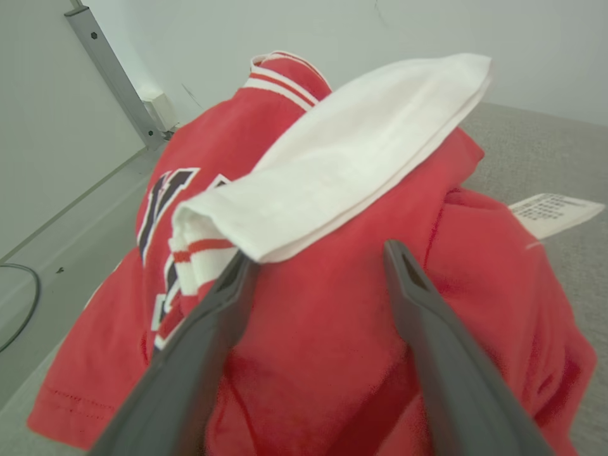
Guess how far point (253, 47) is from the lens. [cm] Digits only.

52.5

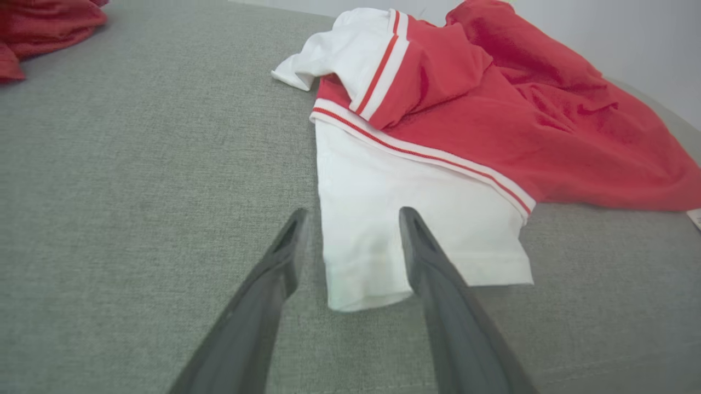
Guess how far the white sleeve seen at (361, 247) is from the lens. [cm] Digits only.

14.3

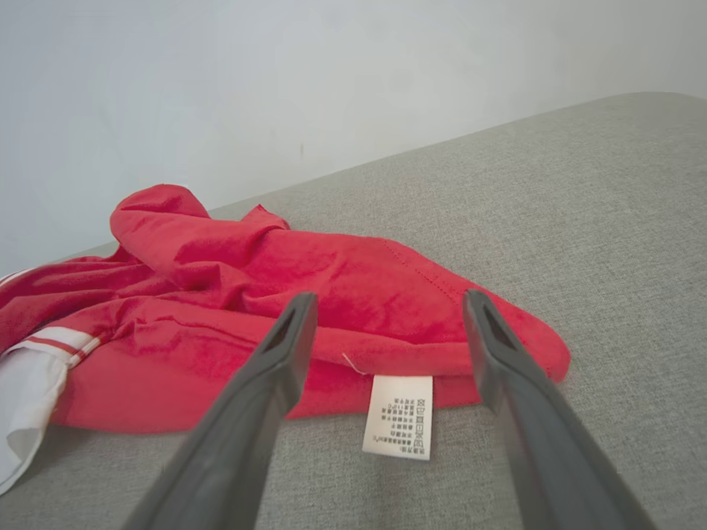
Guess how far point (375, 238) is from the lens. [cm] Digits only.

21.9

